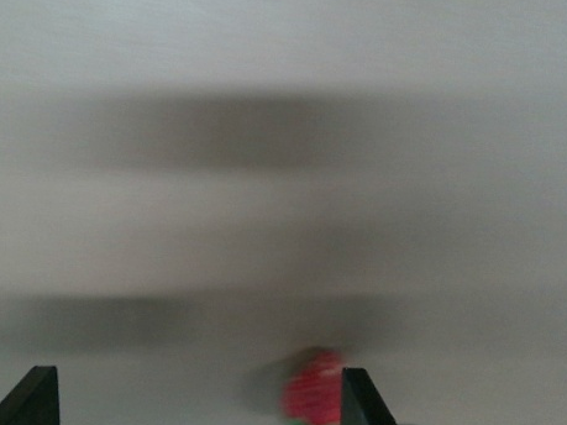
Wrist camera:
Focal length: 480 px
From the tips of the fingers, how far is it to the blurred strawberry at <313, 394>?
6.5 centimetres
